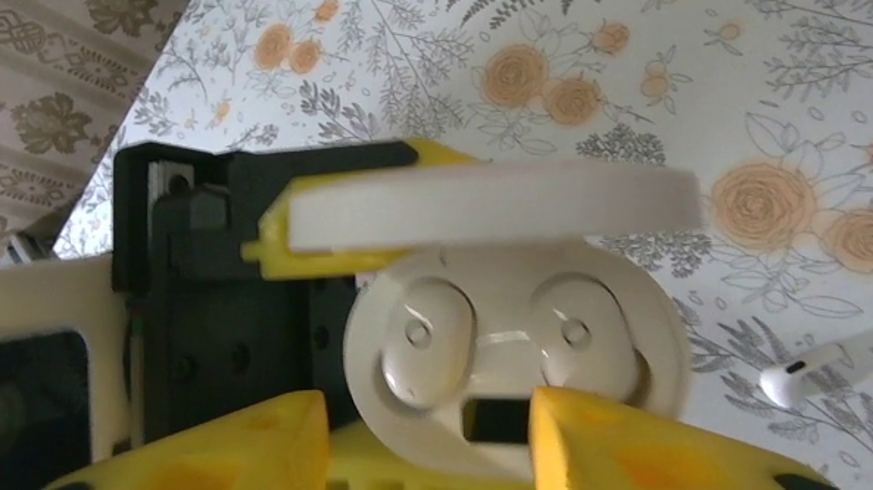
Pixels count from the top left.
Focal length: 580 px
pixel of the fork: not visible
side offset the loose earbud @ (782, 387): 0.141 m to the right
